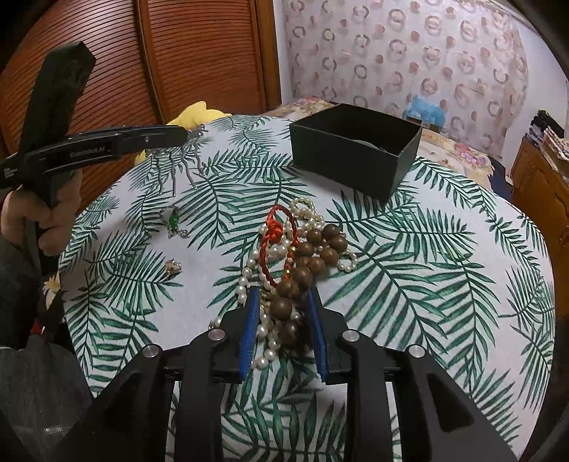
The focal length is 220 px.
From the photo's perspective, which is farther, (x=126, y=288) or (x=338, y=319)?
(x=126, y=288)

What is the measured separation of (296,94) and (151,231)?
241.0cm

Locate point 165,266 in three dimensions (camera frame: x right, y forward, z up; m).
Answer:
(-0.112, 0.185, -0.025)

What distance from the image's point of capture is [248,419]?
0.101 metres

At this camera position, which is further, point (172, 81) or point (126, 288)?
point (172, 81)

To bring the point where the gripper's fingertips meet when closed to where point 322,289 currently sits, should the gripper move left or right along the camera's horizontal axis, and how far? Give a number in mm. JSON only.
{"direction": "right", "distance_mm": 27}

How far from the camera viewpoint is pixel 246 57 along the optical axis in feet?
3.114

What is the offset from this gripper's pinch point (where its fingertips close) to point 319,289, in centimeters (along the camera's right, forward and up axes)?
(2.5, 2.8, 0.0)

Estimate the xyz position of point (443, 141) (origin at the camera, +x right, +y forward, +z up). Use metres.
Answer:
(0.931, 0.930, 0.573)

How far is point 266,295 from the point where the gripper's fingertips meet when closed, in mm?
25

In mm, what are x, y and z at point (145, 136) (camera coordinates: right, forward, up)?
(-110, 135, 82)

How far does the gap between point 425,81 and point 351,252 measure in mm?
2049

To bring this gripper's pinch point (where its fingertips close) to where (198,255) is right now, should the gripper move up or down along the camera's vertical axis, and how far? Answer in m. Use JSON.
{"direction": "up", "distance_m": 0.022}

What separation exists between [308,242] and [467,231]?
0.180m

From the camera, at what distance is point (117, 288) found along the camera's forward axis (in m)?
0.171

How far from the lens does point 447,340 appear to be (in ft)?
0.375

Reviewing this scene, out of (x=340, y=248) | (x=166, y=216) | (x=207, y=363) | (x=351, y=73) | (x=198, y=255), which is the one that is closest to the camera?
(x=207, y=363)

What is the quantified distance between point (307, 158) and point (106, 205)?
32.7 centimetres

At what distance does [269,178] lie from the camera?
0.255 m

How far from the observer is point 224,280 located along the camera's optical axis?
0.170 meters

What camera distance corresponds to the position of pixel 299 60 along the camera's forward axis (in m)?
1.674

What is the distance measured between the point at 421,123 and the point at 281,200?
1842 mm

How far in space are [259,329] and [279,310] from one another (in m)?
0.019

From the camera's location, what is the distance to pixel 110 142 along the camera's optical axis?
0.101 meters

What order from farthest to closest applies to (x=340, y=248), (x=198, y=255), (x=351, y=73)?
(x=351, y=73), (x=198, y=255), (x=340, y=248)

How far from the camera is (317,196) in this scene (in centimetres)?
22.5

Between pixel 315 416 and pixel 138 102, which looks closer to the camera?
pixel 315 416
